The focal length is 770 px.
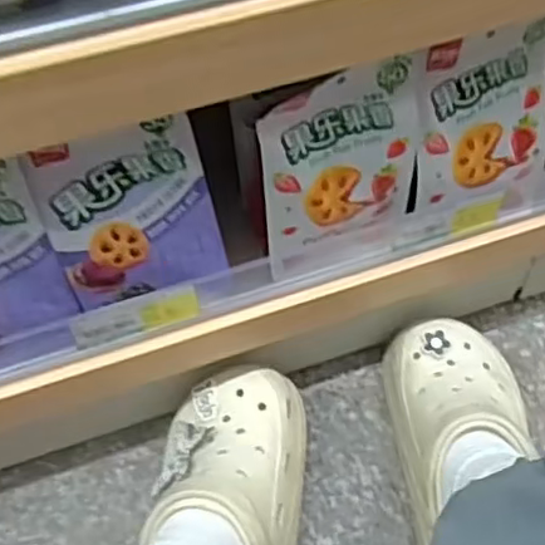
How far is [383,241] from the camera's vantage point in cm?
52.1

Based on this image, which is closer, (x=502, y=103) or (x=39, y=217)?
(x=39, y=217)

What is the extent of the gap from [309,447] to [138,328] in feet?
0.669

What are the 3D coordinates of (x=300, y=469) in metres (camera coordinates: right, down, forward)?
(0.022, 0.151, 0.581)

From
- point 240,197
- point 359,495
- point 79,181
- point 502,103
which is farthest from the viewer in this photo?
point 359,495

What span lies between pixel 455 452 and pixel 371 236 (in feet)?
0.517

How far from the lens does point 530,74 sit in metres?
0.480

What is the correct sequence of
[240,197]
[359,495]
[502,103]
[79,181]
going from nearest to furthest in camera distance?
[79,181] → [502,103] → [240,197] → [359,495]

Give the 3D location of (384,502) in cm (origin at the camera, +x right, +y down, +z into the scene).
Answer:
(8.8, 18.1, 59.1)

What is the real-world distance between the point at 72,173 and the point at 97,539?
30.5cm

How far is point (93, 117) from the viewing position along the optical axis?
1.331 ft

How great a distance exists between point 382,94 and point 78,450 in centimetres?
38.3

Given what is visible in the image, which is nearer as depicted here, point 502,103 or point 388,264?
point 502,103

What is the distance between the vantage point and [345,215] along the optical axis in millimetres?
487

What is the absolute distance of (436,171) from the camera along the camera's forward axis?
48.7 centimetres

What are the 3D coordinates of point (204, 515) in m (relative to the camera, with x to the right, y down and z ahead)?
(-0.043, 0.154, 0.483)

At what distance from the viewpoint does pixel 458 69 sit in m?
0.459

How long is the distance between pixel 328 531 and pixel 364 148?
0.299 metres

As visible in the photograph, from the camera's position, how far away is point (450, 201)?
50.4 centimetres

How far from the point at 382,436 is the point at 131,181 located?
0.311 m

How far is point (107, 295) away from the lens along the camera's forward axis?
0.486 metres

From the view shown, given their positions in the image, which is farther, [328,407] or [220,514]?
[328,407]

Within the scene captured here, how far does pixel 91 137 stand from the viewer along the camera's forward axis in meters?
0.416
